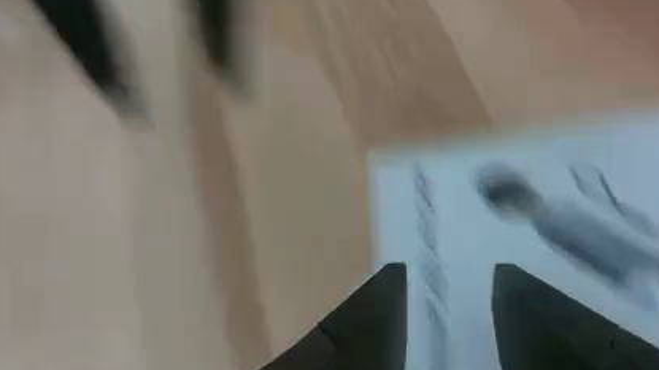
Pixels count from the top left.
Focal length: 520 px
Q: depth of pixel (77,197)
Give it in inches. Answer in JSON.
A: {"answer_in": 8.0}
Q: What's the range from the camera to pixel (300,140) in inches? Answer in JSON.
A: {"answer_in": 7.2}
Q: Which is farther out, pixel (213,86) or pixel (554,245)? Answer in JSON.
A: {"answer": "pixel (213,86)"}
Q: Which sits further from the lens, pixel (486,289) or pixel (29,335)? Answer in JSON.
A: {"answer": "pixel (29,335)"}
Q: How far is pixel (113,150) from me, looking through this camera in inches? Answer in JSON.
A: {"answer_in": 8.2}
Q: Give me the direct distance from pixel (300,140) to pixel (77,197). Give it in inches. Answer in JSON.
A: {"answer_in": 3.4}
